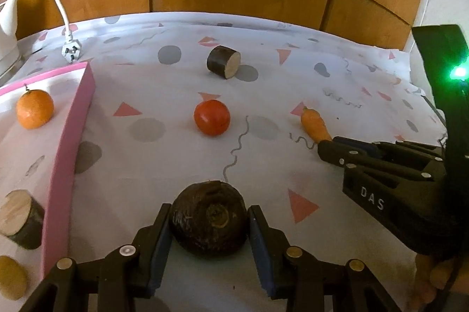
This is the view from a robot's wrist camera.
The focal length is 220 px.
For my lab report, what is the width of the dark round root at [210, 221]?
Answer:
3.9 centimetres
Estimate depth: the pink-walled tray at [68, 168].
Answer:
12.1 centimetres
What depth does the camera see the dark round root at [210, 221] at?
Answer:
10.1 centimetres
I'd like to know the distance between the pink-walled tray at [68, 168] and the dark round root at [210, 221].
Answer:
9.9 centimetres
